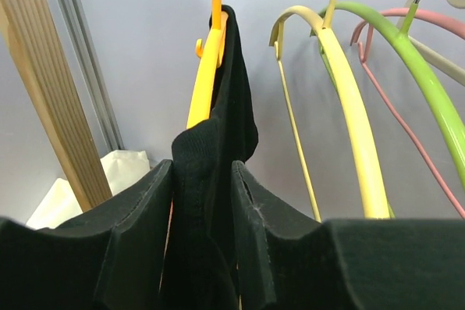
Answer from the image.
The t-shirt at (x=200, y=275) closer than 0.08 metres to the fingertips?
yep
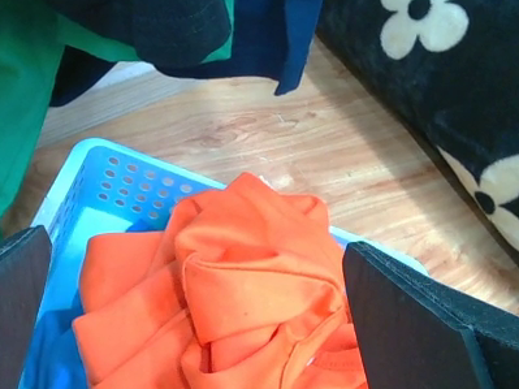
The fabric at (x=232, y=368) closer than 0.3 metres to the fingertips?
yep
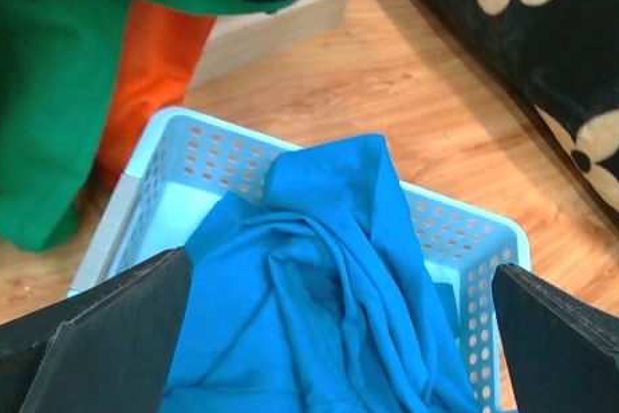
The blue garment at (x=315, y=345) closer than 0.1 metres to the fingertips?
nope
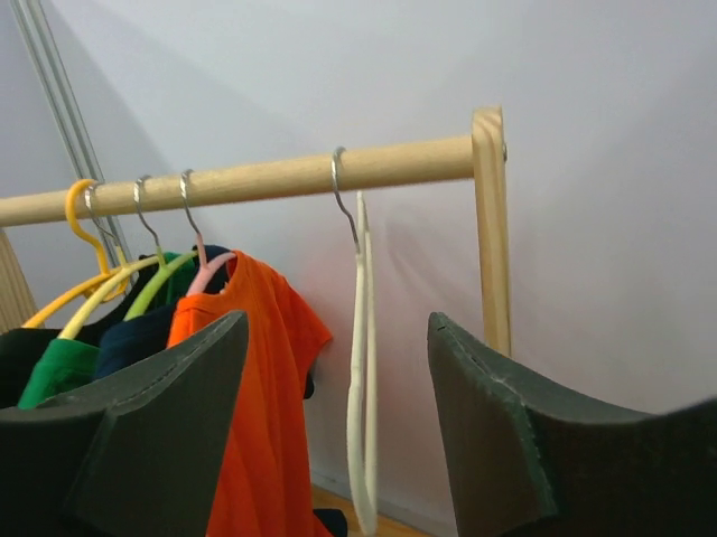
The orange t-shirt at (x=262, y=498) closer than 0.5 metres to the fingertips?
yep
